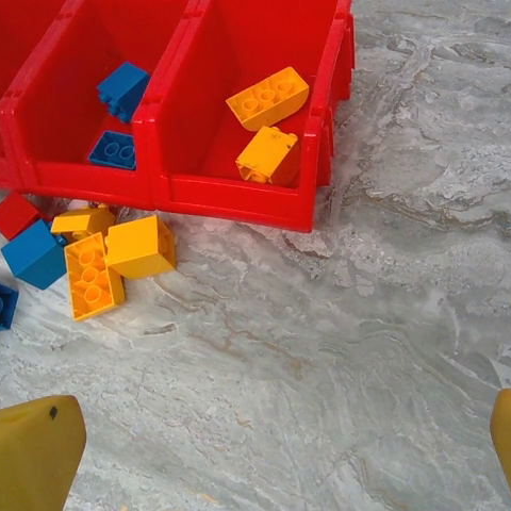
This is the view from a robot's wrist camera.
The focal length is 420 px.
Reading the image from its top edge downward, does the red lego at (16, 213) come before the yellow lego at (276, 98)?
Answer:
no
If the image were spun a whole turn in its own plane, would the yellow lego at (276, 98) lie to the left or right of the red lego at (16, 213)?
Answer:
right
Which is nearer the right edge of the frame, the red lego at (16, 213) or the yellow lego at (276, 98)?
Answer:
the yellow lego
